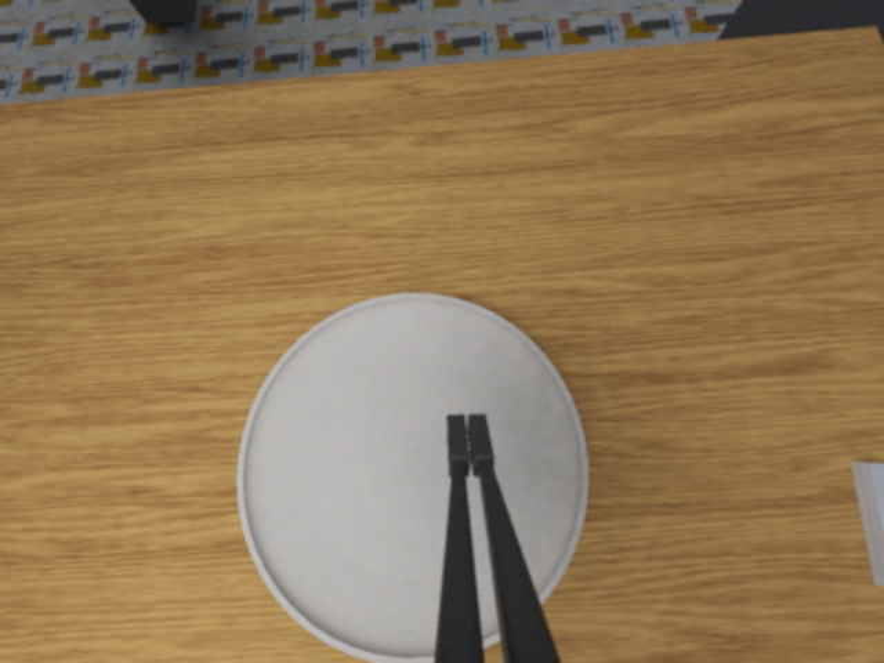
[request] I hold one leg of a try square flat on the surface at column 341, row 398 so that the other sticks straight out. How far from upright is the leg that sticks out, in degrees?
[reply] 0 deg
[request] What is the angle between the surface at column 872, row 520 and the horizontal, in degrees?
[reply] 90 deg
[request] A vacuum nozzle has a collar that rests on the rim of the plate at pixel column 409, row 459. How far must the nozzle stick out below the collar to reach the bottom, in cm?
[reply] 1.9 centimeters
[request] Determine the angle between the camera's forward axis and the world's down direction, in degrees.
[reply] 14 deg
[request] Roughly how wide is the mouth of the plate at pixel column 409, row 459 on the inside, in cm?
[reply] 23.8 centimeters
